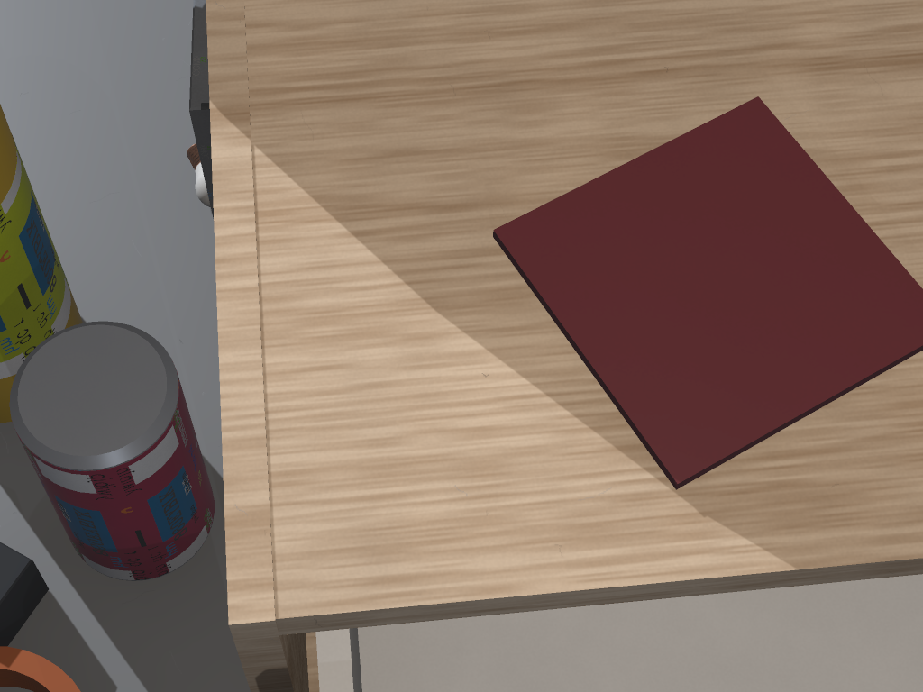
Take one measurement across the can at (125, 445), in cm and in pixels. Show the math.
Actual size: about 6.5 cm
Edges: (43, 487), (189, 414)
Apparent size = sqrt((189 - 43)^2 + (487 - 414)^2) = 163 px
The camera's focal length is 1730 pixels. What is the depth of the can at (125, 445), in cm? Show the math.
Depth = focal length * actual size / apparent size = 1730 * 6.5 / 163 = 69.0 cm
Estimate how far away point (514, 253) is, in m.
0.426
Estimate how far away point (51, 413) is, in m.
0.669
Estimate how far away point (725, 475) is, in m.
0.400
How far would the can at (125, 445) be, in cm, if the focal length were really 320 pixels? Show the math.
Depth = focal length * actual size / apparent size = 320 * 6.5 / 163 = 12.8 cm
